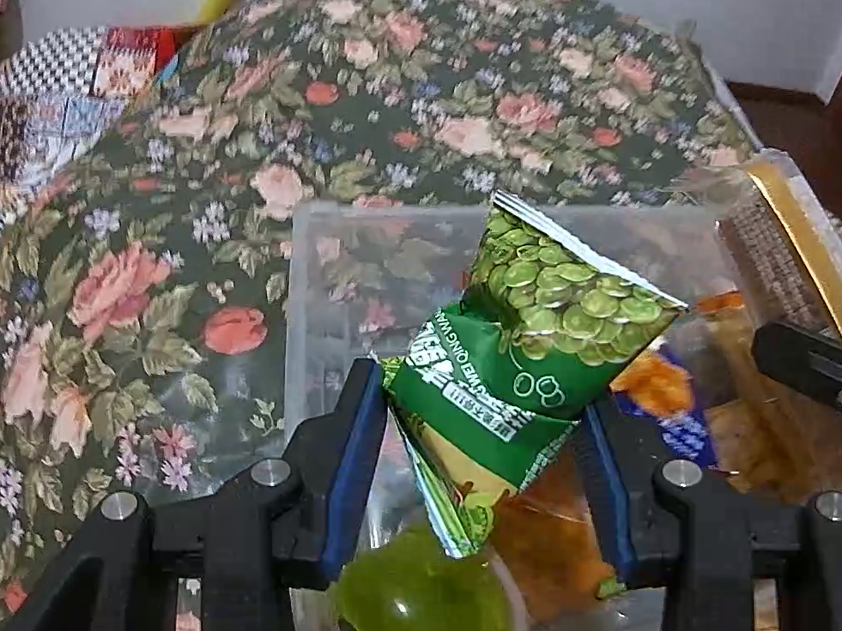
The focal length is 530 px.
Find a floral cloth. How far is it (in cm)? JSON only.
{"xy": [127, 351], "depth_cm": 19.4}
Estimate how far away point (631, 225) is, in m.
0.21
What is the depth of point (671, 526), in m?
0.07
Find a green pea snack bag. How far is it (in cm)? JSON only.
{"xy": [494, 379], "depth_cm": 9.9}
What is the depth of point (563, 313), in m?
0.10
